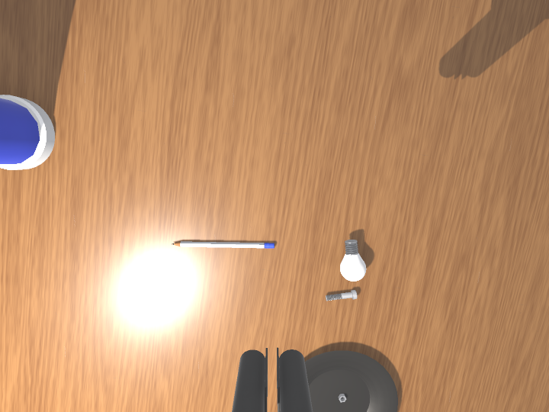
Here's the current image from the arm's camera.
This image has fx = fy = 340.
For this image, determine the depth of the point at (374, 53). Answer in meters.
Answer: 0.427 meters.
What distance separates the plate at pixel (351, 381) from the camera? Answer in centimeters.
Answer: 48.6 centimeters.
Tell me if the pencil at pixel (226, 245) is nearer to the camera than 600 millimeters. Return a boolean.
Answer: True
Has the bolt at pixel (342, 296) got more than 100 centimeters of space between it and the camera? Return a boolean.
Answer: False
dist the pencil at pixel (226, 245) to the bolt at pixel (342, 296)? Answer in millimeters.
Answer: 174 millimeters.
